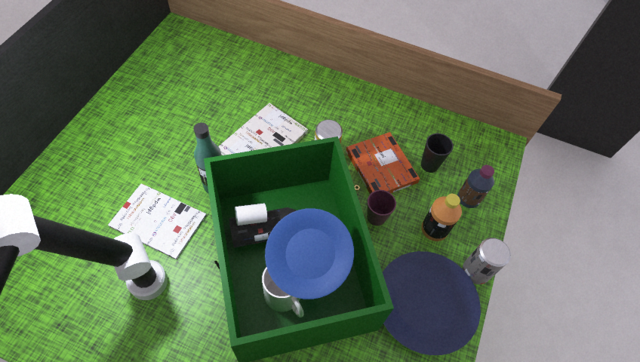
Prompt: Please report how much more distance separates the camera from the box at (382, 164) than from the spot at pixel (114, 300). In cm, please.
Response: Approx. 19.6 centimeters

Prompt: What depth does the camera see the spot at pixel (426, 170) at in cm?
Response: Approx. 122.0 centimeters

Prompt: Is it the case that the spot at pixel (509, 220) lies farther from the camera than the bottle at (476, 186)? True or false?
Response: True

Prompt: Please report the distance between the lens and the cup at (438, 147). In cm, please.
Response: Approx. 120.7 centimeters

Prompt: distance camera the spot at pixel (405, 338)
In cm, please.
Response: Approx. 98.5 centimeters

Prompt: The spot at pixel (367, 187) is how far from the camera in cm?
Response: Approx. 117.8 centimeters

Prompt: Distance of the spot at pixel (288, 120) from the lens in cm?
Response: Approx. 126.6 centimeters

